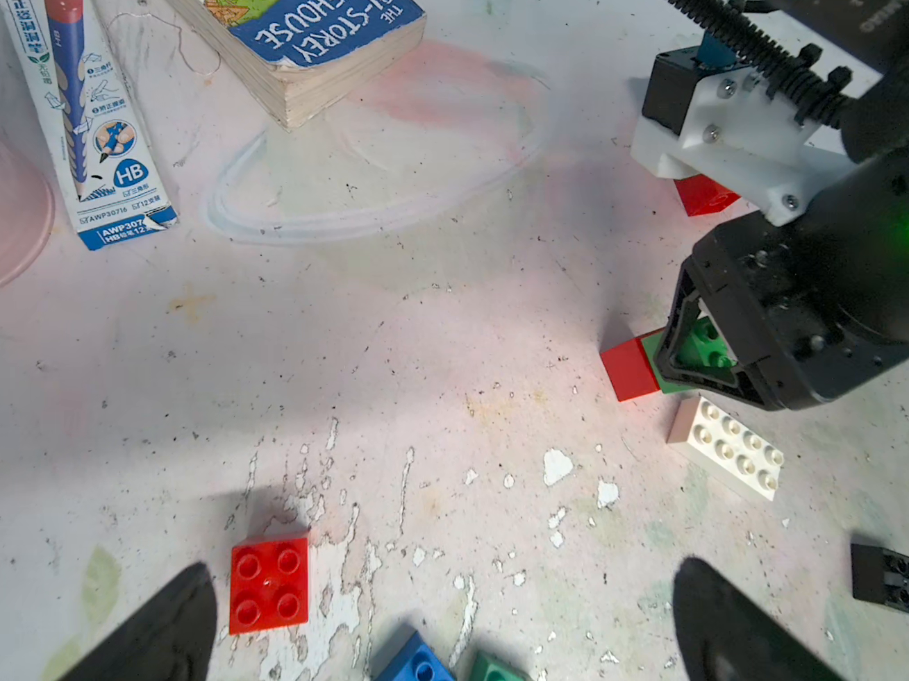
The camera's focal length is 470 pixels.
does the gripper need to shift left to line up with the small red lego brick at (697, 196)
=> No.
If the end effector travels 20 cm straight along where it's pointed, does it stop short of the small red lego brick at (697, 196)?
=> Yes.
